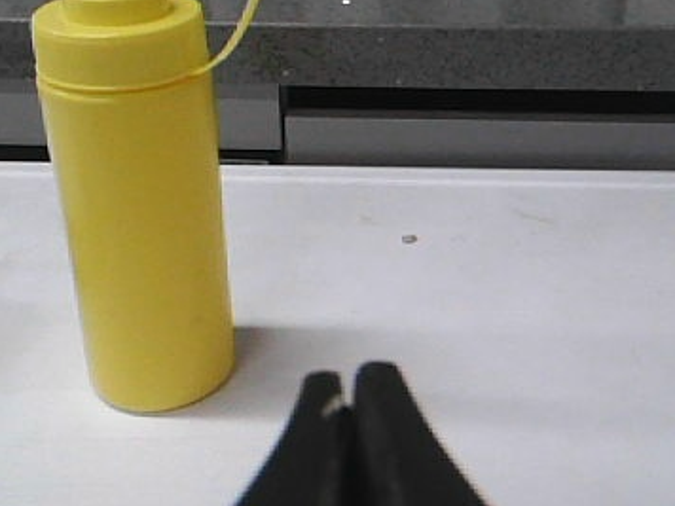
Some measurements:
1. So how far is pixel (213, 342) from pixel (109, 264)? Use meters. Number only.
0.061
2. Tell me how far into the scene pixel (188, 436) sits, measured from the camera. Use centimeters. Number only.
38.3
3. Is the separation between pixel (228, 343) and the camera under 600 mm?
yes
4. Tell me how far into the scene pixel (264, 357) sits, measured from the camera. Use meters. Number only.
0.427
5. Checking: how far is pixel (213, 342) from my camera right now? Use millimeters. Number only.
393
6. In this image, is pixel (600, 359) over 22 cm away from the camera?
yes
